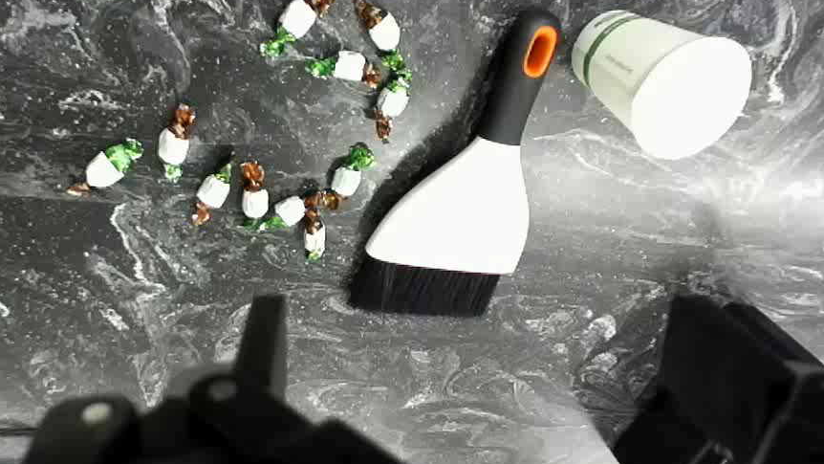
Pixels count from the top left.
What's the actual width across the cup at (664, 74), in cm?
8.4 cm
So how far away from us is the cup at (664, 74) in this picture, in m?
0.461 m
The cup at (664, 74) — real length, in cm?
12.3 cm
